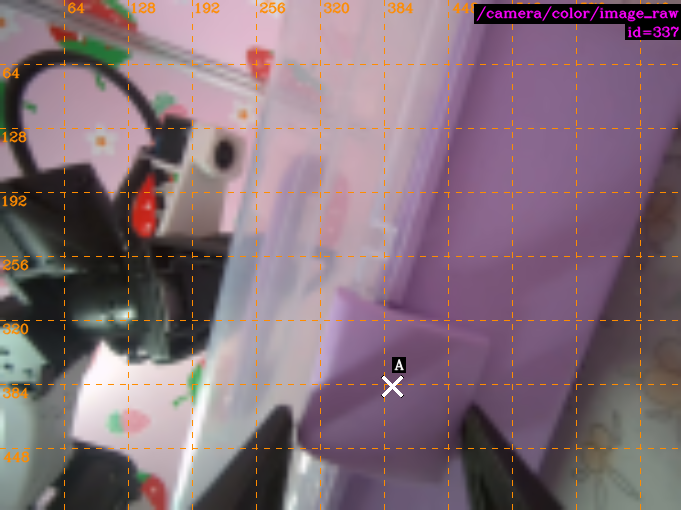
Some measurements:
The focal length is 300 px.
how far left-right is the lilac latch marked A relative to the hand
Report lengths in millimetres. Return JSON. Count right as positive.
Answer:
{"right_mm": 6}
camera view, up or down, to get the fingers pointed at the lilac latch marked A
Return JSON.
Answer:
{"value": "up"}
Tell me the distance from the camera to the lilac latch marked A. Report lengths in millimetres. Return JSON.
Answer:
{"value_mm": 82}
